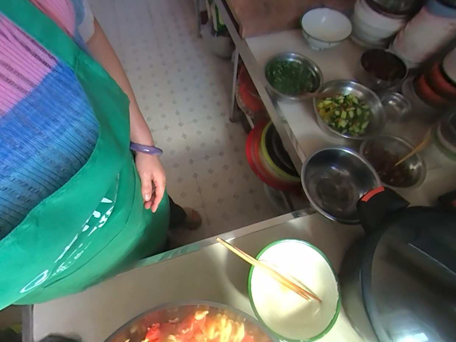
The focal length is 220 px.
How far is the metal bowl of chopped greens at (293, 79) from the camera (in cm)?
72.5
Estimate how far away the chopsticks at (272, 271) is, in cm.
45.9
